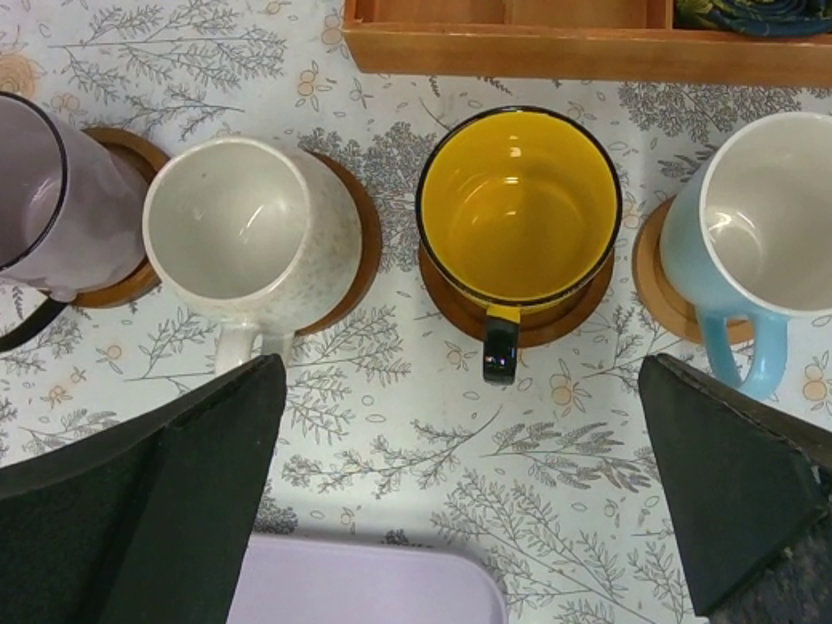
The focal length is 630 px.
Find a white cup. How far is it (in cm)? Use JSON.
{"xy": [252, 228], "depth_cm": 35.1}
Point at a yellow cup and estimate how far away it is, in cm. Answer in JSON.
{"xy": [517, 192], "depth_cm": 35.2}
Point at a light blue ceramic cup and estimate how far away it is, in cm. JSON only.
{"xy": [788, 229], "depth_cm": 31.8}
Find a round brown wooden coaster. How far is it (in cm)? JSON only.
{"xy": [372, 216], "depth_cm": 36.3}
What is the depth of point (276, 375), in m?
0.143
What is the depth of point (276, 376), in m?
0.143
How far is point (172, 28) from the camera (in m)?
0.391
